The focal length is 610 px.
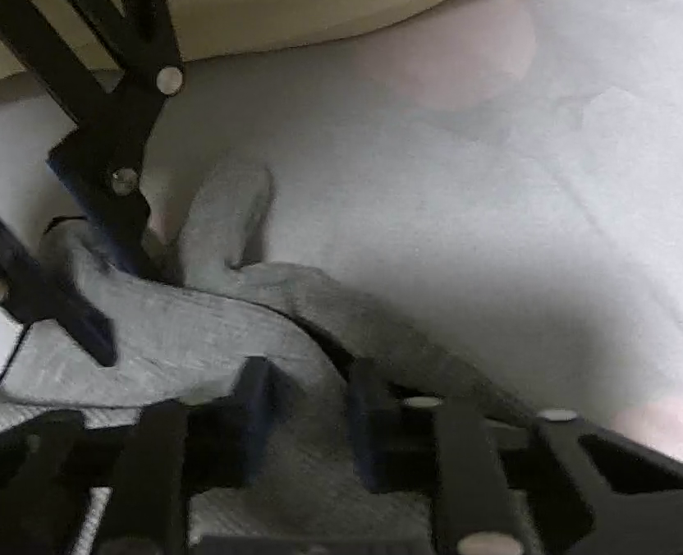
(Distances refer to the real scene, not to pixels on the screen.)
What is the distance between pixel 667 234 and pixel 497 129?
2.58 inches

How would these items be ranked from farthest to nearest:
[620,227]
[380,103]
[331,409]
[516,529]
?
[380,103] → [620,227] → [331,409] → [516,529]

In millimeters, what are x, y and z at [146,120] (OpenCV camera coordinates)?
(-59, -47, 175)

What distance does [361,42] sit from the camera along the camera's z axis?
210 millimetres

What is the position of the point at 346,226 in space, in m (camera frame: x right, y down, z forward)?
(0.002, -0.016, 0.191)

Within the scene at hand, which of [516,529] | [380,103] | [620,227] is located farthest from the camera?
[380,103]

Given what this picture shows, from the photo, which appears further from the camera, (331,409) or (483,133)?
(483,133)

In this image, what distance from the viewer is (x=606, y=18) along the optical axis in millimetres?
197

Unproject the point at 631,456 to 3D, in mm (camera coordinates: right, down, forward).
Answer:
(42, 27, 81)

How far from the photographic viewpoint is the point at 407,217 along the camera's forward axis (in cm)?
18.8

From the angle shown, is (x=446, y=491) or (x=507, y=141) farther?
(x=507, y=141)

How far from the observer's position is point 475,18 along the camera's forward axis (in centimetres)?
20.4

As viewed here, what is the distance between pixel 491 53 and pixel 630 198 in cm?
6.9

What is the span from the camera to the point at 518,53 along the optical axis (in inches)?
7.81

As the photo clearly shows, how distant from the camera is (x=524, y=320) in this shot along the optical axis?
6.86 inches

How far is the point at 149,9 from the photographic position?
0.16m

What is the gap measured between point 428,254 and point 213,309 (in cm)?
6.6

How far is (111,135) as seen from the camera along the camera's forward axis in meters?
0.17

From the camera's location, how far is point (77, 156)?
161mm

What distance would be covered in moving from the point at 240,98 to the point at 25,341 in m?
0.11

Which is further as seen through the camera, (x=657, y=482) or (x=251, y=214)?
(x=251, y=214)

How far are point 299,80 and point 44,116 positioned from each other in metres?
0.11

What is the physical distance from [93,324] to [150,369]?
2.4cm
